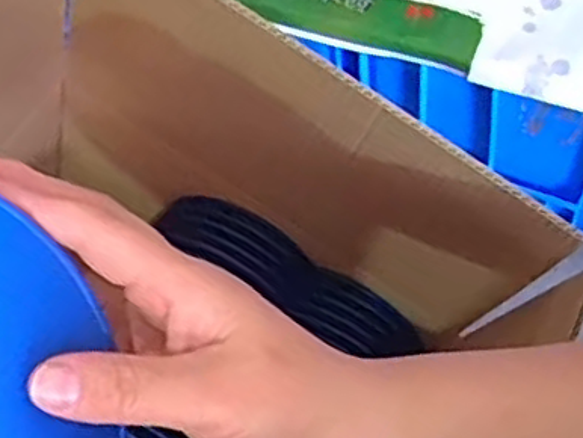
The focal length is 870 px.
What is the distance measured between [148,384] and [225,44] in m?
0.397

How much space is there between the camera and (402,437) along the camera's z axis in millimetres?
301

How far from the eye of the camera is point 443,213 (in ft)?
2.129

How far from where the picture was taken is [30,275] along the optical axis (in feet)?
0.938

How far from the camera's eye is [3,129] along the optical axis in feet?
2.765

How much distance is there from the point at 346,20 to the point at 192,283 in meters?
0.444

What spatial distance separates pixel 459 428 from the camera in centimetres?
30.8

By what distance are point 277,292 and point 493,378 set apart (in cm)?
47.1

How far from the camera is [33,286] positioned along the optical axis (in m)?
0.286

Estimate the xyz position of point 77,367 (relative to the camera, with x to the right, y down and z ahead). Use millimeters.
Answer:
(-65, 46, 277)

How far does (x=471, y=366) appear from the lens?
13.16 inches

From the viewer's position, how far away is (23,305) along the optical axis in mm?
285

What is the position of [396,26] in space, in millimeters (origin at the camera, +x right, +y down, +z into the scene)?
(84, -154, 691)

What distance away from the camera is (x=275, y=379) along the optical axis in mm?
286

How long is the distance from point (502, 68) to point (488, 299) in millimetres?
192

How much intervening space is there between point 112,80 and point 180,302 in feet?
1.713

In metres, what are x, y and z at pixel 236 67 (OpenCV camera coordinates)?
(-0.039, -0.111, 0.645)
